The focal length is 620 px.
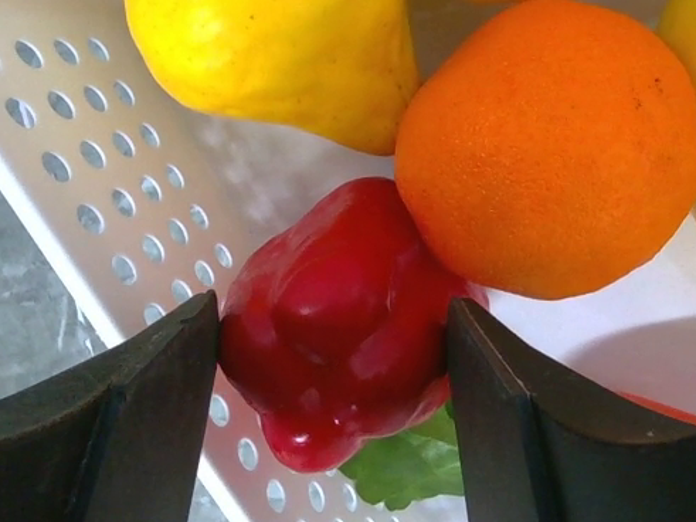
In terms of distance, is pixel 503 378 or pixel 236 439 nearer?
pixel 503 378

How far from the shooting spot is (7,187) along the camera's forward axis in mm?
137

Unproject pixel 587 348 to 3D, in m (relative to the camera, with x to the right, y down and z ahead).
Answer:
(0.084, 0.031, 0.216)

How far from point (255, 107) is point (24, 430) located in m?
0.100

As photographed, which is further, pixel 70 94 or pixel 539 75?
pixel 70 94

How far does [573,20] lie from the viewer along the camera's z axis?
130mm

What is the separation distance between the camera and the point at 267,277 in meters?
0.149

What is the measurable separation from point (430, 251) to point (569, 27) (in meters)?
0.060

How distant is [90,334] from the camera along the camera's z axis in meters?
0.248

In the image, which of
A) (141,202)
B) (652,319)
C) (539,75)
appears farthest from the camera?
(652,319)

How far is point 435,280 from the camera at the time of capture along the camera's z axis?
152mm

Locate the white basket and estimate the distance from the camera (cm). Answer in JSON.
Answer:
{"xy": [30, 80], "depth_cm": 15.2}

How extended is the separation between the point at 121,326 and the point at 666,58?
5.40 inches

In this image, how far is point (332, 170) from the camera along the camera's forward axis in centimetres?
20.9

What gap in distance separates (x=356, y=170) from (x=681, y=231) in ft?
0.357

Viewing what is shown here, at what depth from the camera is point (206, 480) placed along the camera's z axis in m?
0.156

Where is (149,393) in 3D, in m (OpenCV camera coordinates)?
(-0.031, 0.021, 0.097)

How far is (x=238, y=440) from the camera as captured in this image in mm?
168

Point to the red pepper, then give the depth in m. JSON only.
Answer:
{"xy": [343, 308], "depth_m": 0.135}
